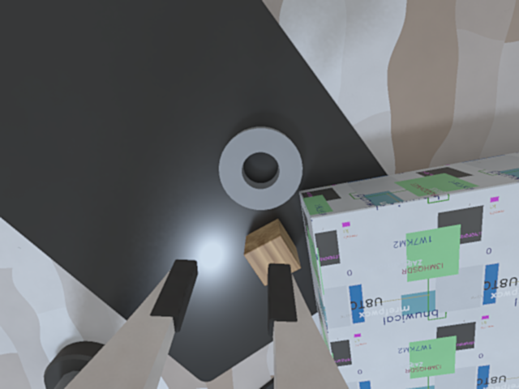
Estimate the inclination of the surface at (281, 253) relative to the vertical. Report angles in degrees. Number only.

90

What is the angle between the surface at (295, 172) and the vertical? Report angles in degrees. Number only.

90

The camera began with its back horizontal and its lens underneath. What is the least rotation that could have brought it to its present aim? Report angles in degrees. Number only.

18

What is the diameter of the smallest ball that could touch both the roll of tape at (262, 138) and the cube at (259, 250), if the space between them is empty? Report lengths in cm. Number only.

2

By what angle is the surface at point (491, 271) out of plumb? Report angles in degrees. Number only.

90

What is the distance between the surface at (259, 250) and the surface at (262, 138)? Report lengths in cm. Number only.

9

